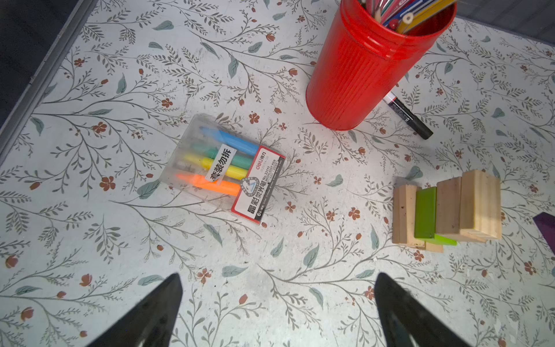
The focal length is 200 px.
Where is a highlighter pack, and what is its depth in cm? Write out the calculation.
Location: (220, 166)
Edge pixels: (177, 145), (273, 188)
Span in the image = √((273 - 177)² + (188 - 145)²) = 105 px
Real span ≈ 13.4 cm
Depth = focal length × real span / span in the image = 200 × 13.4 / 105 = 25.5 cm
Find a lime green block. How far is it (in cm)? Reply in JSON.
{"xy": [425, 223], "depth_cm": 24.1}
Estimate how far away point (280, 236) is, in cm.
26.0
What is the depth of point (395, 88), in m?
0.347
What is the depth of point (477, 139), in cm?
34.1
